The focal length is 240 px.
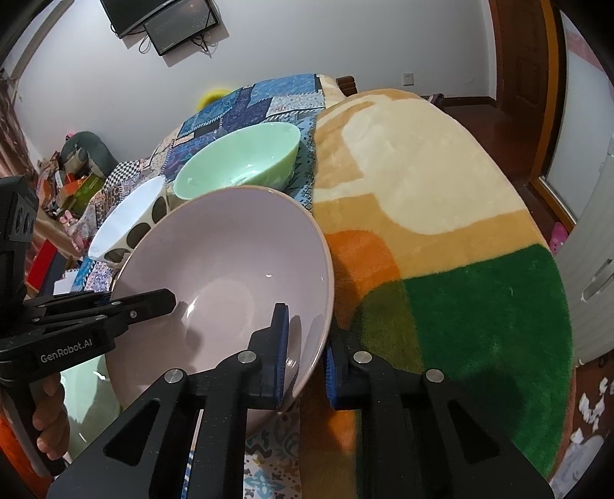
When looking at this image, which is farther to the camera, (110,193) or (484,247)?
(110,193)

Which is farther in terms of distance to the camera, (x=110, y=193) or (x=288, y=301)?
(x=110, y=193)

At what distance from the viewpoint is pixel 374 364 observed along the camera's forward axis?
7.1cm

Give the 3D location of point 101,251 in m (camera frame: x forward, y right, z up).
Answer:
(0.237, -0.267, 0.004)

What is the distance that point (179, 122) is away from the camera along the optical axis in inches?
49.18

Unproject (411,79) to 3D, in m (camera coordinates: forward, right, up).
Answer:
(1.172, 0.770, 1.214)

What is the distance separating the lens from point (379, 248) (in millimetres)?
147

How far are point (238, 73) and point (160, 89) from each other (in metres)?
0.519

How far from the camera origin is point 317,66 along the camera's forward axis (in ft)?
3.649

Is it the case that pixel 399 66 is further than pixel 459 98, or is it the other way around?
pixel 459 98

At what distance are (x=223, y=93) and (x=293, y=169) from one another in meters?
1.387

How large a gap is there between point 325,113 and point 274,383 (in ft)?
1.009

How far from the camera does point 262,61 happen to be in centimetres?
104.8

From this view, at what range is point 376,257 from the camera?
0.144 metres

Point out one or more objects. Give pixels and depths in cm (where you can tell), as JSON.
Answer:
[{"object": "mint green bowl", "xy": [241, 161], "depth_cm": 27.6}, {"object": "pale green plate", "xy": [84, 391]}, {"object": "large lilac bowl", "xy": [230, 261], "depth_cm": 16.7}]

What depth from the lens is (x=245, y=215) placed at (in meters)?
0.154

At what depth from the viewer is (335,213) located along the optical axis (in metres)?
0.179

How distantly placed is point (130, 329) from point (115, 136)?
6.055ft
